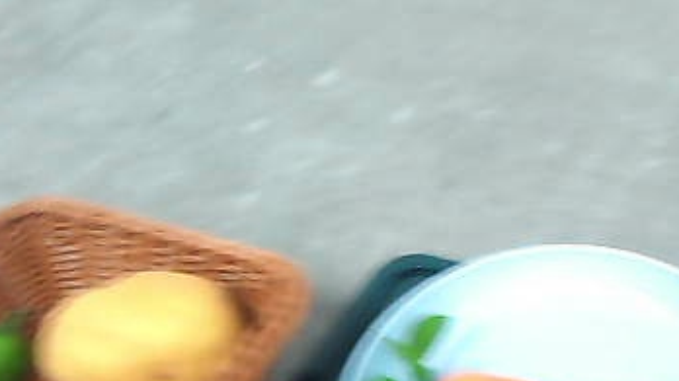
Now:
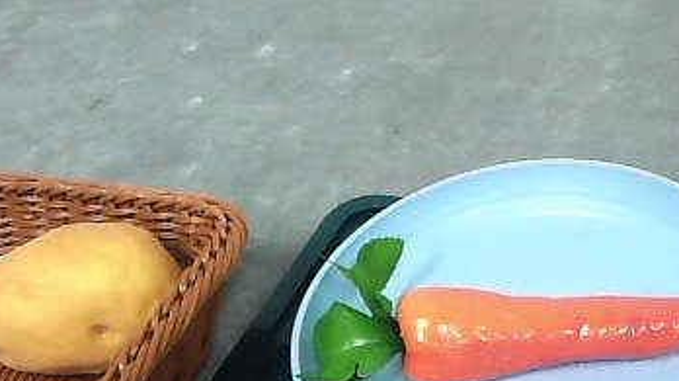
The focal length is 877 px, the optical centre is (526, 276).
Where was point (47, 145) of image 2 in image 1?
[110, 156]
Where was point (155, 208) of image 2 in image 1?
[221, 260]
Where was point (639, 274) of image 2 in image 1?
[666, 372]
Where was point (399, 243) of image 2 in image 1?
[447, 319]
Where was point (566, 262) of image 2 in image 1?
[599, 350]
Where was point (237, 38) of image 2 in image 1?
[298, 62]
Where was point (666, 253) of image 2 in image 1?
out of view
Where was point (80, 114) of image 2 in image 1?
[144, 125]
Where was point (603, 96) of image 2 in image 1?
[646, 174]
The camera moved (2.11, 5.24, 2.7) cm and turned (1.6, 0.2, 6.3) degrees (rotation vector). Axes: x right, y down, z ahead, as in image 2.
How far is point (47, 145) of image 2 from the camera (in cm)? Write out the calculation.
Match in image 1: (110, 156)
Lens distortion: small
Without the rotation = (110, 156) rotated by (-1.6, -0.2, -6.3) degrees = (98, 227)
Shift in y = 227 - 145 = 82 px
Pixels from centre = 227 - 276 = -49 px
Depth = (focal length * move down - pixels from centre * move ahead) / shift = (877 * 5.24 - (-49) * 2.7) / 82 = (4595.48 - (-132.3)) / 82 = 4727.78 / 82 = 57.7 cm
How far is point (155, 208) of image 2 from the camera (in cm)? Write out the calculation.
Match in image 1: (221, 260)
Lens distortion: small
Without the rotation = (221, 260) rotated by (-1.6, -0.2, -6.3) degrees = (219, 318)
Shift in y = 318 - 208 = 110 px
Pixels from centre = 318 - 276 = 42 px
Depth = (focal length * move down - pixels from centre * move ahead) / shift = (877 * 5.24 - 42 * 2.7) / 110 = (4595.48 - 113.4) / 110 = 4482.08 / 110 = 40.7 cm
